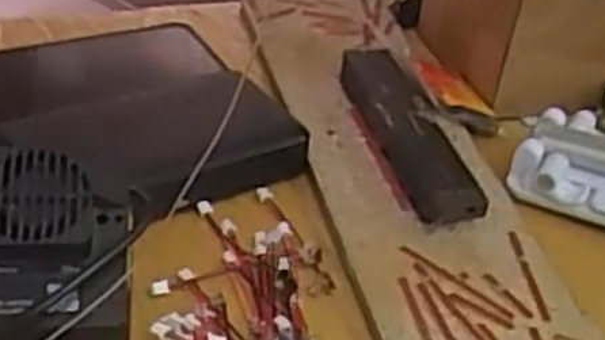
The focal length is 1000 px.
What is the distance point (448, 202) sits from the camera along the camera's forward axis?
1.432ft

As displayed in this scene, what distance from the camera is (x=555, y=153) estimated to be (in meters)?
0.484

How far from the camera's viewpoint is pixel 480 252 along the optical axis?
17.26 inches

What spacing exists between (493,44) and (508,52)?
17mm

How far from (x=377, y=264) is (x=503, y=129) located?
0.149 metres

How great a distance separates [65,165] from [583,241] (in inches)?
9.87

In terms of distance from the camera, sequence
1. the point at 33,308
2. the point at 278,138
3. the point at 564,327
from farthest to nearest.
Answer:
the point at 278,138, the point at 564,327, the point at 33,308

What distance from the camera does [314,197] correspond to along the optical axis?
0.469 metres

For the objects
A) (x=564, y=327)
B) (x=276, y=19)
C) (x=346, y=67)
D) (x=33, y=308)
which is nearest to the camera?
(x=33, y=308)

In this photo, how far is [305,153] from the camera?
1.590ft

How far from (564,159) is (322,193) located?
121mm

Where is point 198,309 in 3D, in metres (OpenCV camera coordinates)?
(-0.042, 0.056, 0.398)

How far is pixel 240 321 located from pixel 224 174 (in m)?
0.087

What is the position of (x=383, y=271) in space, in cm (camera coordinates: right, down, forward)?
(3.4, 4.3, 42.1)

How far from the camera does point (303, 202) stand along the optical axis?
18.39 inches

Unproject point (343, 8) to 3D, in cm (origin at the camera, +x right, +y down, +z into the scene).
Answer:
(2.6, -10.2, 63.9)

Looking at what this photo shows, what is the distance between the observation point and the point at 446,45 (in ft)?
2.090

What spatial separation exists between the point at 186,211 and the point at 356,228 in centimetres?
7.9

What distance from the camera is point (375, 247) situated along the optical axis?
43.2 cm

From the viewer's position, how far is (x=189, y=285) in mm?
411

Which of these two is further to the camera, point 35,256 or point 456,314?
point 456,314

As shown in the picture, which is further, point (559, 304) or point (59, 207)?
point (559, 304)

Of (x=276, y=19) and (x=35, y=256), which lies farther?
(x=276, y=19)
